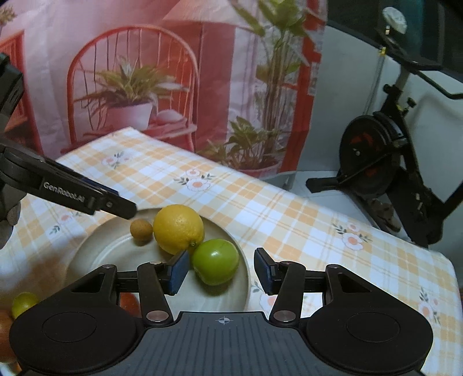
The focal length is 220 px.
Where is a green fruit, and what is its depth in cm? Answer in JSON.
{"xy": [216, 261], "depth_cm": 19.7}
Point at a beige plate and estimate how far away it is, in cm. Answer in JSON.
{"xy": [95, 246], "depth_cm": 22.6}
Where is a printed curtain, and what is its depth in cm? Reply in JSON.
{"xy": [144, 72], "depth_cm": 51.5}
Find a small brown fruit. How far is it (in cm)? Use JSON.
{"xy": [141, 228], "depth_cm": 24.7}
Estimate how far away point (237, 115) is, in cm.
72.5
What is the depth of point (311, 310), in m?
0.197
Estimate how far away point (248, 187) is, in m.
0.369
